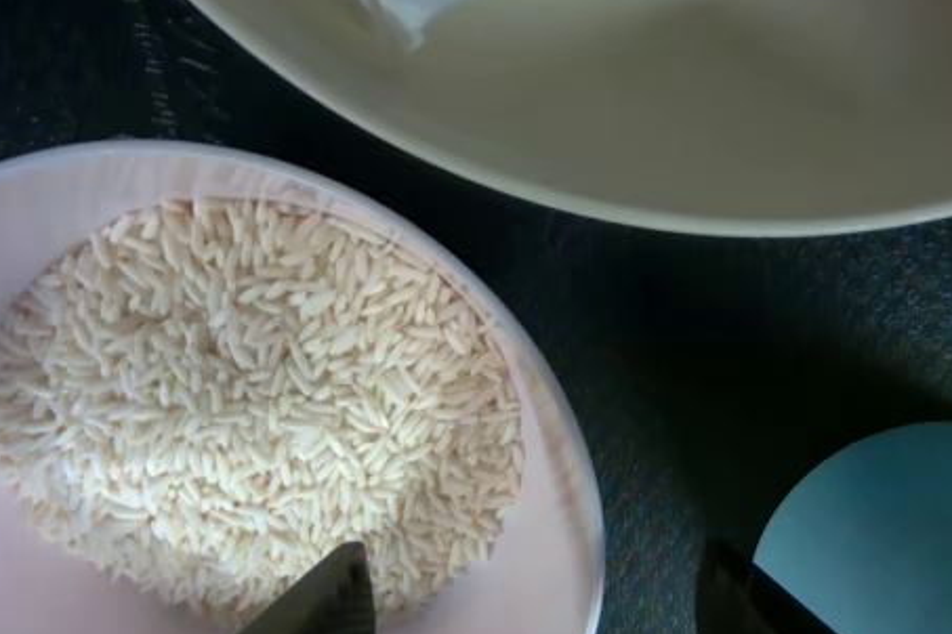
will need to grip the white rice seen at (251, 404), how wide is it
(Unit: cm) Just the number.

9.8

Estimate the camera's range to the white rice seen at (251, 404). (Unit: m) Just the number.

0.124

